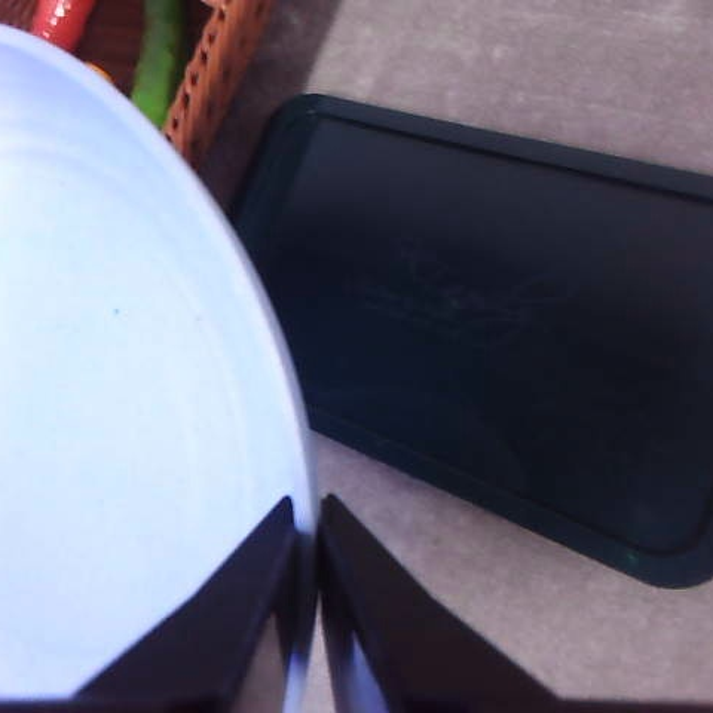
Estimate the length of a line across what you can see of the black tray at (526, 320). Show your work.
Physical size ≈ 16.3 cm
Edges: (467, 498), (541, 143)
Apparent size = √((541 − 467)² + (498 − 143)²) = 363 px
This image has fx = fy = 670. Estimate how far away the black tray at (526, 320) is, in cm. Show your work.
Depth = focal length × physical size / apparent size = 670 × 16.3 / 363 = 30.1 cm
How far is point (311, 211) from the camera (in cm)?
34.6
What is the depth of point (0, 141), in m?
0.155
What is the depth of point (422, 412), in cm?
29.9
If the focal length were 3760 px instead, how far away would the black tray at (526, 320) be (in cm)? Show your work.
Depth = focal length × physical size / apparent size = 3760 × 16.3 / 363 = 168.8 cm
